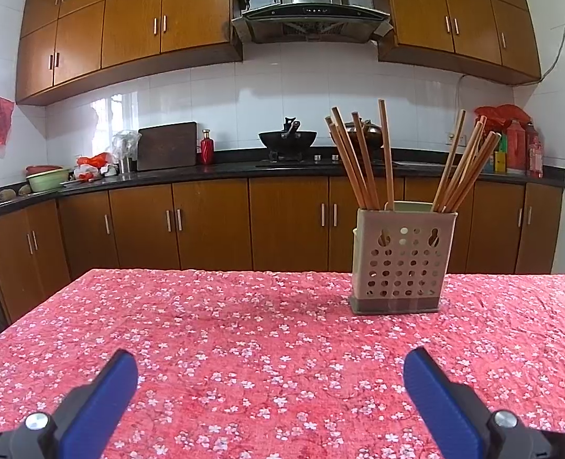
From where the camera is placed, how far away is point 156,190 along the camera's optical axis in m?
1.533

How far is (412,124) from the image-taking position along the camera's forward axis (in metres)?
1.970

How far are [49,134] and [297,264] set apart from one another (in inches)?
87.74

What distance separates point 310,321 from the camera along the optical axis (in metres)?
0.403

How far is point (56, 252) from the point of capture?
5.045ft

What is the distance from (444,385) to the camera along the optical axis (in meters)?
0.081

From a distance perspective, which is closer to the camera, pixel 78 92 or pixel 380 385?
pixel 380 385

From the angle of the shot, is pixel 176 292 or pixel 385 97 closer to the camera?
pixel 176 292

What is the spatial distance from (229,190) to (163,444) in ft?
4.544

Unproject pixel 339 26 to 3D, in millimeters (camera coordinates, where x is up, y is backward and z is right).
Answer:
(1203, -1608, 341)

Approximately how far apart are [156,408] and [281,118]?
1964 mm

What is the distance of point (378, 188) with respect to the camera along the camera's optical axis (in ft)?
4.964

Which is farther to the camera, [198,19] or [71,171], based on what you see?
[71,171]

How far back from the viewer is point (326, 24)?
5.184 ft

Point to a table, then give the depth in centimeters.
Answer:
[220, 393], 26.8 centimeters

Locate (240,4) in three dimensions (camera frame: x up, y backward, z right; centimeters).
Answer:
(149.7, -173.9, -25.9)

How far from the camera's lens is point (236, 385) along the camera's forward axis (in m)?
0.281

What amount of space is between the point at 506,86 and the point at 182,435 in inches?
108.79
